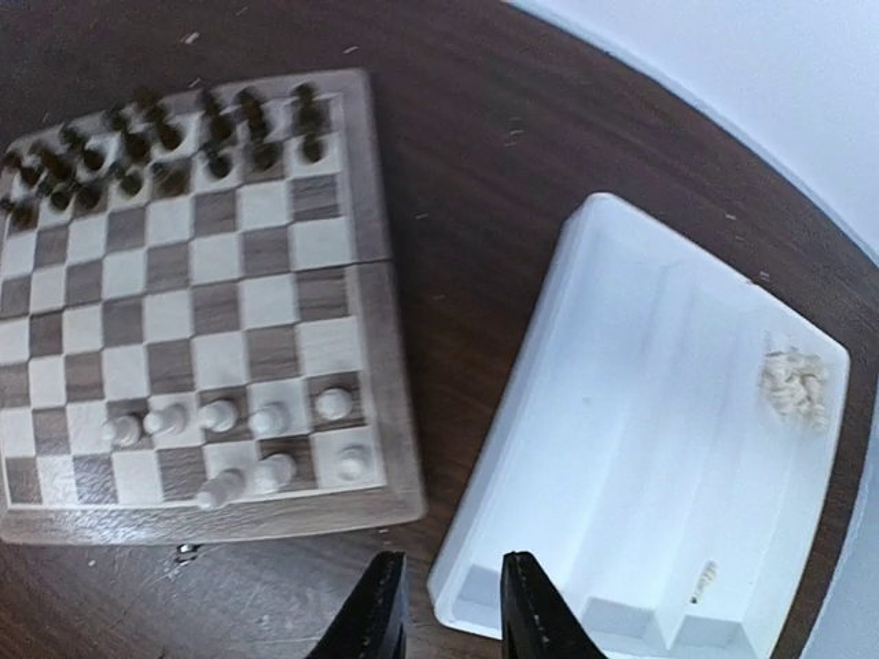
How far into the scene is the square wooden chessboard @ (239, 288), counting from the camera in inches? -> around 9.5 inches
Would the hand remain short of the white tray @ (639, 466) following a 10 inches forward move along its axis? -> nope
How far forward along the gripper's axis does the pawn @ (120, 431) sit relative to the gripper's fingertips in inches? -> around 3.9 inches
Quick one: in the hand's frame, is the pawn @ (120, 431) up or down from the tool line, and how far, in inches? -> down by 1.8 inches
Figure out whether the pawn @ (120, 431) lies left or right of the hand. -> left
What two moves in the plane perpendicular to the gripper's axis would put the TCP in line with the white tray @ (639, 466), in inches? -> right by 4.9 inches; down by 4.4 inches
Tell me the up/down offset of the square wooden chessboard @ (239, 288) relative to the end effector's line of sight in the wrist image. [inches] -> up by 0.4 inches
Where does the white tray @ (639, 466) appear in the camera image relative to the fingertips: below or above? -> above
